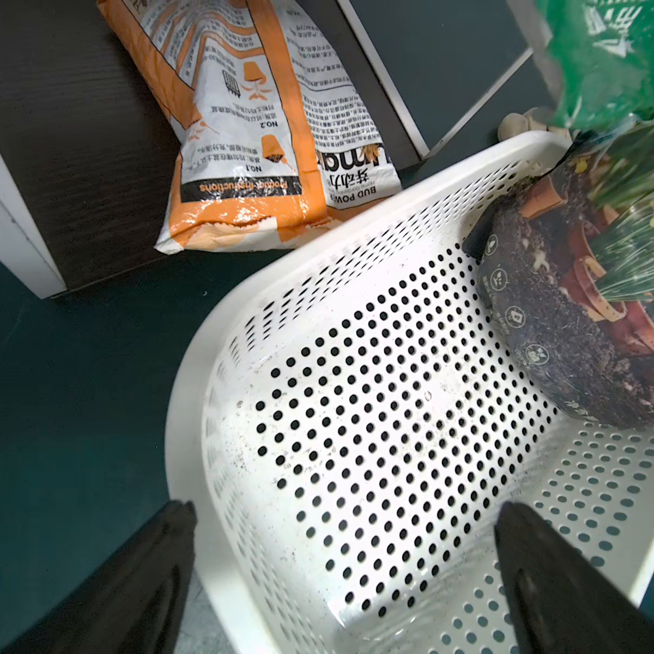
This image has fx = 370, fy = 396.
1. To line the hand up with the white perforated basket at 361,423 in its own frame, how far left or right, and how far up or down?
1.0 cm to the right / 8.1 cm down.
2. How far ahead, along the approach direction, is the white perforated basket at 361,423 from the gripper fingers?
12.5 cm.
